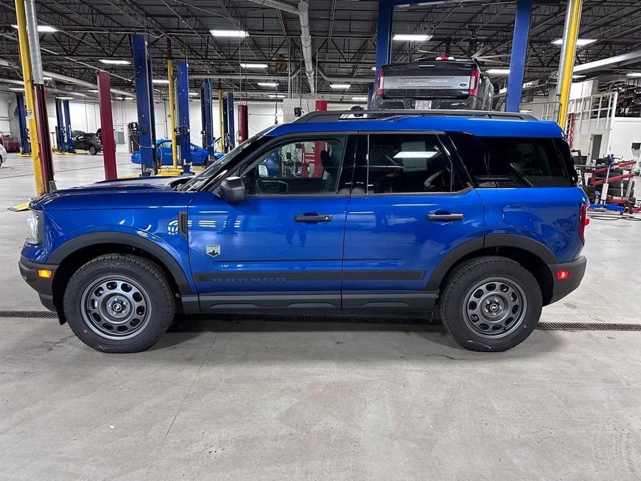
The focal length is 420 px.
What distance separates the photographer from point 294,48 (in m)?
21.3

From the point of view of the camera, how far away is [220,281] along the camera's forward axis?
10.2 ft

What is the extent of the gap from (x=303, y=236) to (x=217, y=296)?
80 centimetres

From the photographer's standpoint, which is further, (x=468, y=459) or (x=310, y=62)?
(x=310, y=62)

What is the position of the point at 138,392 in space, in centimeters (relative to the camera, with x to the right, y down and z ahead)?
(-118, 99, 273)

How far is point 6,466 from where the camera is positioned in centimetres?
209

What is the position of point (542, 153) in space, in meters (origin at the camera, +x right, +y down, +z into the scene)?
(1.67, -0.65, 3.17)

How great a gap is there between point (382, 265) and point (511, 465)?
4.81 feet

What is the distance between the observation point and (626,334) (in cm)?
374

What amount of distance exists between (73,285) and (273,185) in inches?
64.0

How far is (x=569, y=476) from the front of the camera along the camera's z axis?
82.2 inches

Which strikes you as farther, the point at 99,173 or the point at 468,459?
the point at 99,173

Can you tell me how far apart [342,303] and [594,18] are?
18.5 meters

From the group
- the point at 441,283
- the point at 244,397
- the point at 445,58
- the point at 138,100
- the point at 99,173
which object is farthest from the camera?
the point at 99,173

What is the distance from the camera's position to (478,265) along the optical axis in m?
3.18

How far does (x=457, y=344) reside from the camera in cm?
349

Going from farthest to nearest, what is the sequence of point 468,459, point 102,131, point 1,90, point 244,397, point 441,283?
point 1,90
point 102,131
point 441,283
point 244,397
point 468,459

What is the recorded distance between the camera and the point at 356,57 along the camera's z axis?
77.3 ft

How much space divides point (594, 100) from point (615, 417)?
82.6 feet

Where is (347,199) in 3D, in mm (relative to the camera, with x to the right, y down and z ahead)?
(196, -294, 3061)

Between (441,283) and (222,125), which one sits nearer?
(441,283)

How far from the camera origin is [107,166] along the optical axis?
10.2m

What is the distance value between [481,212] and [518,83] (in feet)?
23.7
